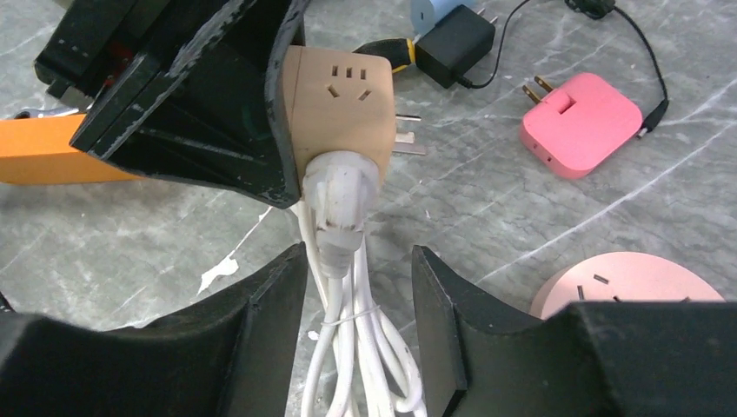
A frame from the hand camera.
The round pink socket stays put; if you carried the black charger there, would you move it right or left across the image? right
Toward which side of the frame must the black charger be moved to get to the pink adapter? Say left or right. right
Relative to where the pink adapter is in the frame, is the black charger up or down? up
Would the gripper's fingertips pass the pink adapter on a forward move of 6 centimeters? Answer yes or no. No
